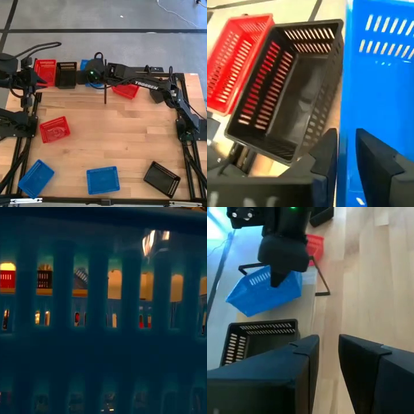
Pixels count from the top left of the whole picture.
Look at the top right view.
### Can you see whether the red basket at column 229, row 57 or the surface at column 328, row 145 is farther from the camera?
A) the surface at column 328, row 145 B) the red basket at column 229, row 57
B

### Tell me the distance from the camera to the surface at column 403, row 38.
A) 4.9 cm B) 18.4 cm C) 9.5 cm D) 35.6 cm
B

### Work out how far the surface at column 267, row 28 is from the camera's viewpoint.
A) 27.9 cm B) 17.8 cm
A

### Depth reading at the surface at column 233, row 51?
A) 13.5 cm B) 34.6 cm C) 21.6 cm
B

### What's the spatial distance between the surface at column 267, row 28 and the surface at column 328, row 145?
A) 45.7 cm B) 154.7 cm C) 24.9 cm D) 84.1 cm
C

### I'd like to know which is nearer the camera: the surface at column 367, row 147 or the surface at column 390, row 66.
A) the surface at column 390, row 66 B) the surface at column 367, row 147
B

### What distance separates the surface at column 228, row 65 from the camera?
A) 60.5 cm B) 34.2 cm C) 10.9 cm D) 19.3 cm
B

